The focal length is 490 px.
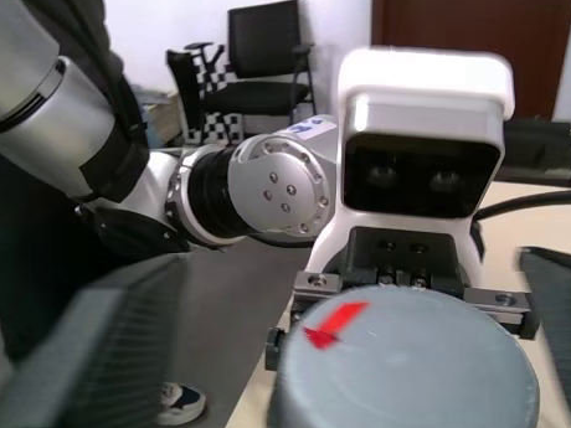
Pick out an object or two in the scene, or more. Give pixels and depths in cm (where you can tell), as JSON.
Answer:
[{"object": "grey lid", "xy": [406, 359], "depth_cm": 8.7}, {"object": "brown door", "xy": [476, 0]}, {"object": "jar", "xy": [401, 423]}, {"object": "black chair", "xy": [263, 49]}]

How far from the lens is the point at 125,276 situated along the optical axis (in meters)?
0.09

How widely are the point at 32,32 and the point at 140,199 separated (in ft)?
0.37

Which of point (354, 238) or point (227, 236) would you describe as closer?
point (354, 238)

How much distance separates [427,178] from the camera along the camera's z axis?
142mm

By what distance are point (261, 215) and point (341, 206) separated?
0.13 m

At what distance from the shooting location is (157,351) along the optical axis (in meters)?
0.09

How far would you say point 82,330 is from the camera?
0.07m

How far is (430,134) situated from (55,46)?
23.7cm

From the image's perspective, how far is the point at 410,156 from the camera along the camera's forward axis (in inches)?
5.30

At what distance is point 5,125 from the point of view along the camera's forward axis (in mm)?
271

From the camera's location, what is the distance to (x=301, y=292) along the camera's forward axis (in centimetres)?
15.3

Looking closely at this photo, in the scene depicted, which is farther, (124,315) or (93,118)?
(93,118)

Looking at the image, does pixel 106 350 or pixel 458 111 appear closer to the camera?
pixel 106 350

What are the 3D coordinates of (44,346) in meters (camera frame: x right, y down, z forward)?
(-0.033, 0.018, 0.069)

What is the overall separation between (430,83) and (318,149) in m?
0.15

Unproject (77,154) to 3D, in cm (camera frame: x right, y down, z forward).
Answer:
(-12.0, -3.5, 29.5)

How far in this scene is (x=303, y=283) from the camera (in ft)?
0.51
